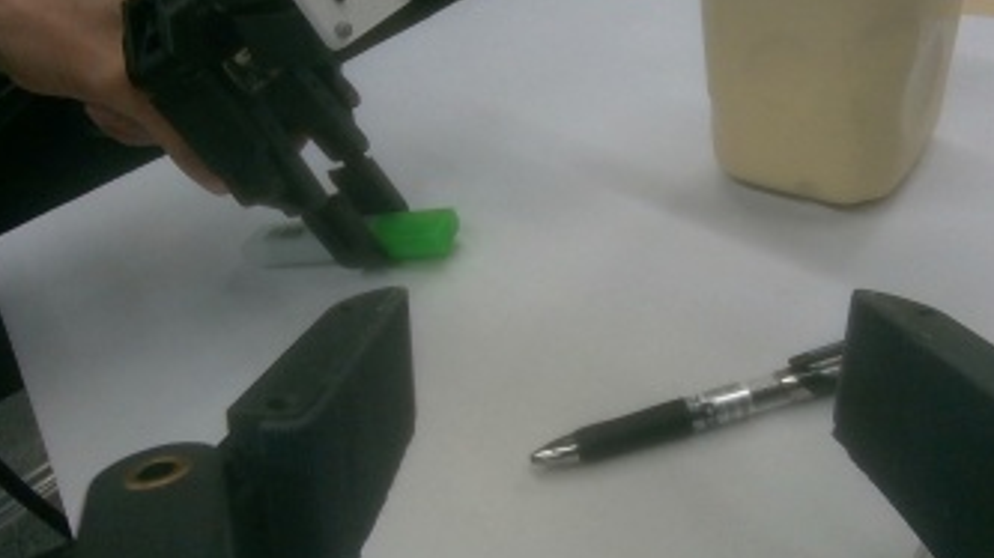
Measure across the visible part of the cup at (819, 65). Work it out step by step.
True span ≈ 9.4 cm
Opposite edges: (708, 65), (947, 65)
Apparent span = 947 - 708 = 239 px
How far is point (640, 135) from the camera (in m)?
0.358
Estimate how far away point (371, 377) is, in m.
0.082
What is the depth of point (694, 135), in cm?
34.7
